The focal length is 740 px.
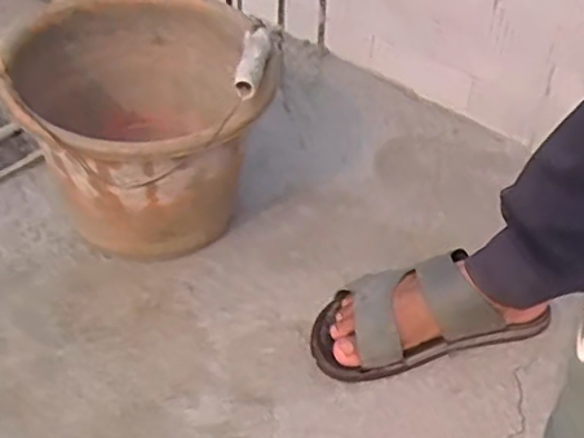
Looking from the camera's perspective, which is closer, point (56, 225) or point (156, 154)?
point (156, 154)

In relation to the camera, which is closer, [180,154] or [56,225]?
[180,154]

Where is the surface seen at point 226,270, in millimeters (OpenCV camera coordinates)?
(-71, 56, 795)

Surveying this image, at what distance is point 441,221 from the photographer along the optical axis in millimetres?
871

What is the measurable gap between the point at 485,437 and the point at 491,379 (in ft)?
0.225

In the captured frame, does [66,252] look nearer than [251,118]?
No

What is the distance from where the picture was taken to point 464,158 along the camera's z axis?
38.42 inches

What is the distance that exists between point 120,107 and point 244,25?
174mm

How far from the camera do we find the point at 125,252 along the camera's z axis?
79.2 cm

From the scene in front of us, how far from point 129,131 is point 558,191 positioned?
50.2cm

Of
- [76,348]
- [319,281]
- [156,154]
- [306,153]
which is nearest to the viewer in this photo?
[156,154]

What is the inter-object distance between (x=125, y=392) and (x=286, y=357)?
156 millimetres

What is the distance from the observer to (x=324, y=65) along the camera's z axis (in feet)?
3.635

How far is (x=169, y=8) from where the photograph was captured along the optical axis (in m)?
0.825

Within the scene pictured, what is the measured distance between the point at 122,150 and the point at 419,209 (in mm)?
390

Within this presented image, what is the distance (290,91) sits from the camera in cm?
102.0

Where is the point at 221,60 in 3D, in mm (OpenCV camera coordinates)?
(-80, -179, 846)

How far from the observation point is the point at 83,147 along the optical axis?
0.641 m

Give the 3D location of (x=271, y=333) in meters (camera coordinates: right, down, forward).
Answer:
(-0.020, 0.116, 0.738)

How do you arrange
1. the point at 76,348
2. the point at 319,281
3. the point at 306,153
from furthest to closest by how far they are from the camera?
the point at 306,153 > the point at 319,281 > the point at 76,348

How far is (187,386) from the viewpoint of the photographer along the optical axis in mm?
684

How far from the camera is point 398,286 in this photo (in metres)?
0.724

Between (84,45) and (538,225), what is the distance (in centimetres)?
52.8
